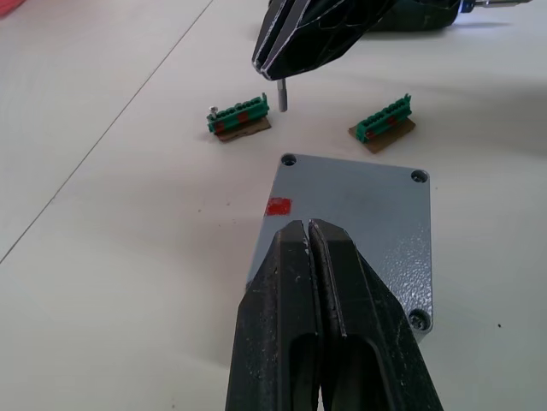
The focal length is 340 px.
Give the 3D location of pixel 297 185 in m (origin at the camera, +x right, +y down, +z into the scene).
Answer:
(0.011, -0.009, 0.164)

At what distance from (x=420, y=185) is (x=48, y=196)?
25.7 cm

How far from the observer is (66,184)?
256 mm

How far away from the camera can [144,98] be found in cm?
31.0

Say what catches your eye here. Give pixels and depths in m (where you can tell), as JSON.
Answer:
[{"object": "thin metal pin", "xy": [281, 96]}, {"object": "grey lid", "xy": [359, 232], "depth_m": 0.145}]

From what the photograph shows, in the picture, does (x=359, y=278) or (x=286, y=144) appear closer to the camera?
(x=359, y=278)

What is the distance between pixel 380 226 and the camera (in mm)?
147

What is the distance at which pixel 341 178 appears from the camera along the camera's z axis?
0.163 metres

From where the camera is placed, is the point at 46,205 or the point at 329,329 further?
the point at 46,205

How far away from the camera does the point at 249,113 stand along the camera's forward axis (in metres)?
0.258

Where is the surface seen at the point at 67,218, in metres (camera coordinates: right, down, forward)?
(-0.148, 0.011, 0.239)

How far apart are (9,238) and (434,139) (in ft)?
1.046

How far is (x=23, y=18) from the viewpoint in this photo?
0.421 m

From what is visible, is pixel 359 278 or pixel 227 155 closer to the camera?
pixel 359 278

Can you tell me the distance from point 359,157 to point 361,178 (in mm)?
96

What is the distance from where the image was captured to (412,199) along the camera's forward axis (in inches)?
6.04

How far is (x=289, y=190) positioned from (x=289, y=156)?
2.3cm

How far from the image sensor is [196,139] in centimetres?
27.4
